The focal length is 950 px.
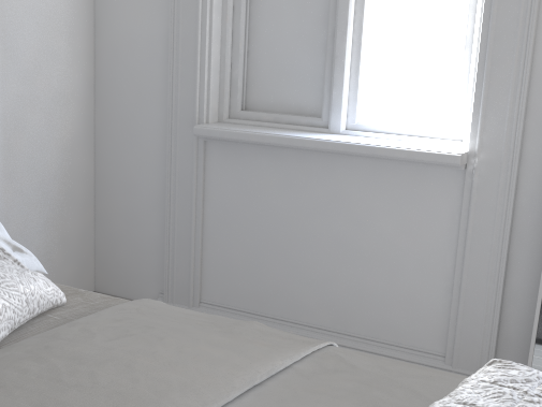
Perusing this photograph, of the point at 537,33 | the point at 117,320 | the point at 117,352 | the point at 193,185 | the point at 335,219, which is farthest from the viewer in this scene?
the point at 193,185

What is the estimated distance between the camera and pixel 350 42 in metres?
3.63

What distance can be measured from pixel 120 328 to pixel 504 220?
5.63ft

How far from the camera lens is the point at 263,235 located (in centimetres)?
385

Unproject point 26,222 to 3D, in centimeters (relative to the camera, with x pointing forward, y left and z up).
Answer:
(386, 101, -8)

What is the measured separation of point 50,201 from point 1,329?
1.96m

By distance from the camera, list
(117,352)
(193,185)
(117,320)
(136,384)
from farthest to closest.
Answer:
(193,185) → (117,320) → (117,352) → (136,384)

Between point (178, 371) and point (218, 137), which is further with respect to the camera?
point (218, 137)

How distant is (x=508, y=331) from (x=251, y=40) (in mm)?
1511

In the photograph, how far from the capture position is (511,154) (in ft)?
10.9

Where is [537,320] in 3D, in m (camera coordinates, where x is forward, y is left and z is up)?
(3.26, -0.88, -0.39)

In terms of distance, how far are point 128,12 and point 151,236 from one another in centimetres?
95

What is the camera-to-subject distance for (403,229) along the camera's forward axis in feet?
11.7

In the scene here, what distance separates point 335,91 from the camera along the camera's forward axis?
3680 mm

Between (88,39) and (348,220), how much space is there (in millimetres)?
1377

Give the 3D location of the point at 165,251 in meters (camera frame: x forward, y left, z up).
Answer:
(4.06, 0.45, -0.21)

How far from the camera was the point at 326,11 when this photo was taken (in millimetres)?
3736

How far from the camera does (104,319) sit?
7.08ft

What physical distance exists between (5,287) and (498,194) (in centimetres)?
184

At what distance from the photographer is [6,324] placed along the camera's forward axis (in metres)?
2.10

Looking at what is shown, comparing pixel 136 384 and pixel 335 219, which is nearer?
pixel 136 384

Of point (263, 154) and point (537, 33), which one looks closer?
point (537, 33)

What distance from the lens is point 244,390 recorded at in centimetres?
188
